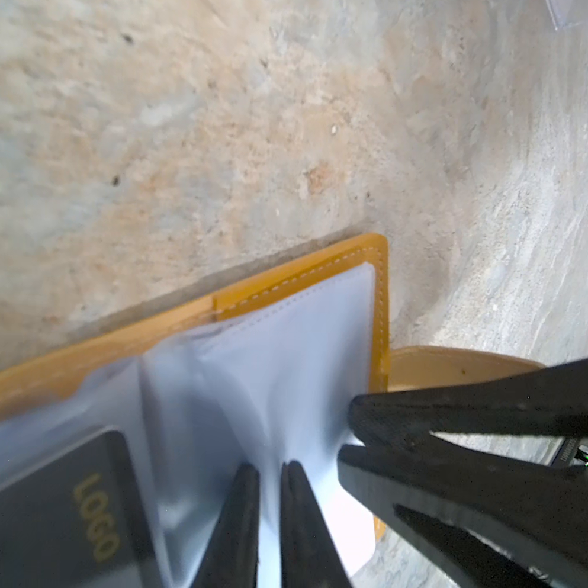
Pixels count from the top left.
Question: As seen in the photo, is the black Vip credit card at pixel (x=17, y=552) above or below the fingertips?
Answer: In the photo, the black Vip credit card at pixel (x=17, y=552) is below the fingertips.

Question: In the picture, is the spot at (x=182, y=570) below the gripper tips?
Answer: Yes.

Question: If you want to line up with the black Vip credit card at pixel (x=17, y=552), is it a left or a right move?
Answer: Left, no doubt.

